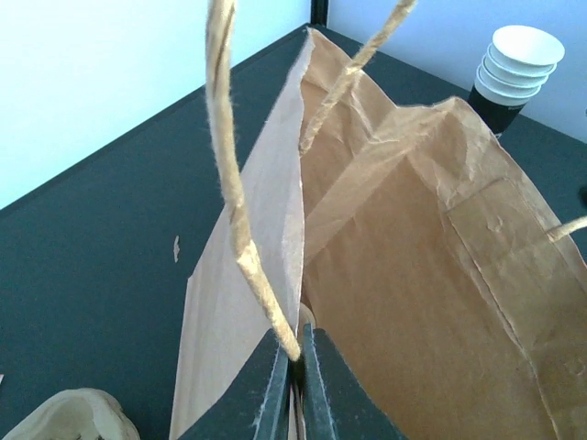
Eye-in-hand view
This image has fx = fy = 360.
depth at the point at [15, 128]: 0.476 m
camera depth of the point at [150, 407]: 0.368 m
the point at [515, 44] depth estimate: 0.462 m
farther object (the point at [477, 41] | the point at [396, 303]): The point at [477, 41]
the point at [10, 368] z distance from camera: 0.389 m
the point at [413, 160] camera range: 0.234 m
